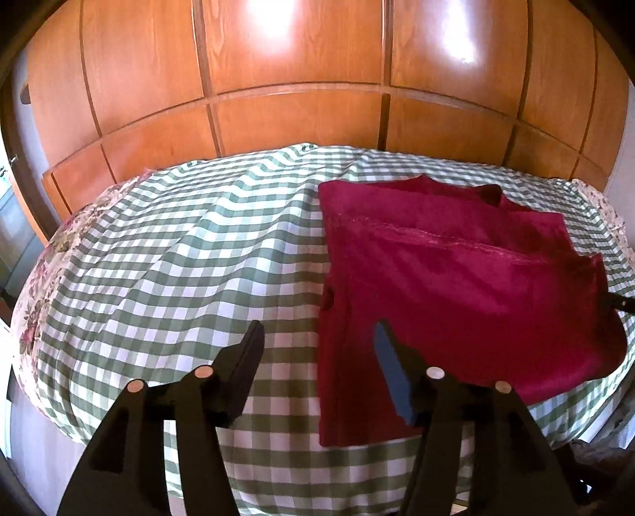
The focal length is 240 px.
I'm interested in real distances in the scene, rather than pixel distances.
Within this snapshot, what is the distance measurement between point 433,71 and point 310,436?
648 millimetres

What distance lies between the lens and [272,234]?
288 mm

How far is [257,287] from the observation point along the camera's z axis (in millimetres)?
247

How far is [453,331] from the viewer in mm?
166

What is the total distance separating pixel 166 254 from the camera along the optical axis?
265mm

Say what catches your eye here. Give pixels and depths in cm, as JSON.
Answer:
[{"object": "brown wooden wardrobe", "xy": [298, 72], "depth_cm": 39.3}, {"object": "green-and-white checked cover", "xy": [179, 254], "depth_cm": 27.0}]

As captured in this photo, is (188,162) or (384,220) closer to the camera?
(384,220)

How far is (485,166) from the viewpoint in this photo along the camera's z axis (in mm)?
458

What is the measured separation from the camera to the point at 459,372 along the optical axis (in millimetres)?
143

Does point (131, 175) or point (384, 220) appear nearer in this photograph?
point (384, 220)

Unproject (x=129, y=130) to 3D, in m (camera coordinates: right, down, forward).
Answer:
(-0.501, -0.364, 0.436)

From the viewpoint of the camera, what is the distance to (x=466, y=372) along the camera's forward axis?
0.142 meters

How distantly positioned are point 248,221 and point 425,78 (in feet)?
1.596

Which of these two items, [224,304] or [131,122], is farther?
[131,122]

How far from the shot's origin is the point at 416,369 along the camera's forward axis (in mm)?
78

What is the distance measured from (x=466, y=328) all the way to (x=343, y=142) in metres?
0.495

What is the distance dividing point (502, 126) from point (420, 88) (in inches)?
10.41

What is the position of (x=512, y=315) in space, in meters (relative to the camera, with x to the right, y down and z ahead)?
(0.181, 0.045, 0.170)
